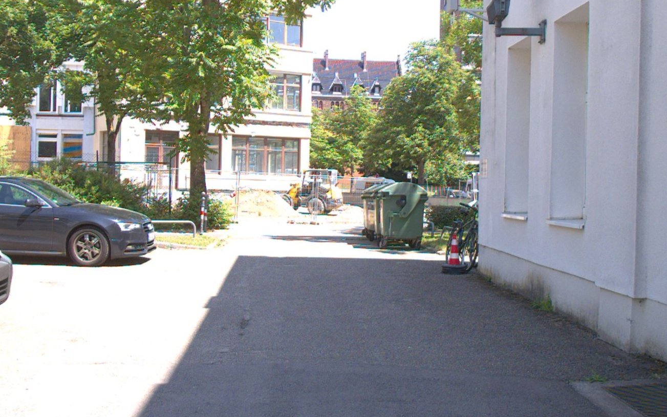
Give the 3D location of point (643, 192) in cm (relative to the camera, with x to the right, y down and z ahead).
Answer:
(269, -14, 727)

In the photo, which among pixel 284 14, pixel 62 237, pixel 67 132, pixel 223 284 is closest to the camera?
pixel 223 284

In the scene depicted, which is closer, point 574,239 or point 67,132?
point 574,239

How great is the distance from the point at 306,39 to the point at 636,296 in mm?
50697

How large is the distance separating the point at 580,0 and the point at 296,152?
47.8m

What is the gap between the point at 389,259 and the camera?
15.8 meters

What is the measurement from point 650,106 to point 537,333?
2375mm

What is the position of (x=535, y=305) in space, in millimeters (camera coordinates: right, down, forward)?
(2460, 1120, 10164)

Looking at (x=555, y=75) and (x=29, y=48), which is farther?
(x=29, y=48)

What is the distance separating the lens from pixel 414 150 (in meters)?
67.5

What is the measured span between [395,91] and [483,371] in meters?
59.9

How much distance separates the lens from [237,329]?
8.41 m

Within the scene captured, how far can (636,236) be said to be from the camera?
734cm

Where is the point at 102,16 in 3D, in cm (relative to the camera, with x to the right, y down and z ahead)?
(-633, -500, 2234)

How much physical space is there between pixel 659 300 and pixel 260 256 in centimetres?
944

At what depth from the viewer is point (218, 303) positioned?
10.1 meters

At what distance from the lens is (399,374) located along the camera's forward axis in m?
6.42

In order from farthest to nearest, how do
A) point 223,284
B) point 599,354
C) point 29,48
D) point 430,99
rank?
1. point 430,99
2. point 29,48
3. point 223,284
4. point 599,354

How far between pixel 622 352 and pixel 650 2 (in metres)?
2.93

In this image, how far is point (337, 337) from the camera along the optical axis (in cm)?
800

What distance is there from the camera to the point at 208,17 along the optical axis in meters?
22.0

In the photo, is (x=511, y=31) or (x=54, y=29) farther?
(x=54, y=29)

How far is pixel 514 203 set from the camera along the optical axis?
1190 cm
